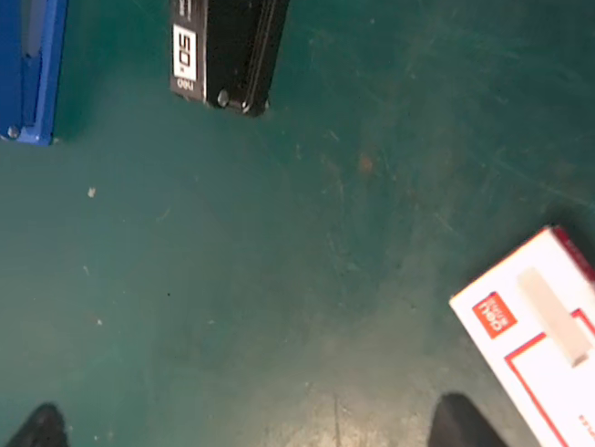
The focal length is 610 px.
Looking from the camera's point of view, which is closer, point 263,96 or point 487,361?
point 487,361

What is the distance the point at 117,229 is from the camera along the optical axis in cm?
31.6

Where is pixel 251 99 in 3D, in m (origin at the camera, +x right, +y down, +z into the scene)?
(-0.020, -0.050, 0.254)

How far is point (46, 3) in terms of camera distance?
0.336m

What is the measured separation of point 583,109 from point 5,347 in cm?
33.5

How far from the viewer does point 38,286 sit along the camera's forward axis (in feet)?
1.166

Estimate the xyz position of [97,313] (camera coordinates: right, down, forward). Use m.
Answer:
(-0.105, 0.041, 0.326)

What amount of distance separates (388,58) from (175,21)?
0.085m

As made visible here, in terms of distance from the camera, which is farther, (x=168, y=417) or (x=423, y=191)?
(x=168, y=417)

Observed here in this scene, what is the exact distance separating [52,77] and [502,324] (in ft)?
0.882

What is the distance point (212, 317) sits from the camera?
0.280m

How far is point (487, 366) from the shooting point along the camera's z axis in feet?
0.704

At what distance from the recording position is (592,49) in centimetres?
18.9

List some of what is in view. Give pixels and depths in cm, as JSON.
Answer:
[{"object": "blue stapler", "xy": [8, 17], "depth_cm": 32.7}]

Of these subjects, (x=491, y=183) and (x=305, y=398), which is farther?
(x=305, y=398)

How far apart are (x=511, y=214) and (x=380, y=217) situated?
4.6 cm

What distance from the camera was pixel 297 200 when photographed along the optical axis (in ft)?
0.828

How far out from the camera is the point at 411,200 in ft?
0.737
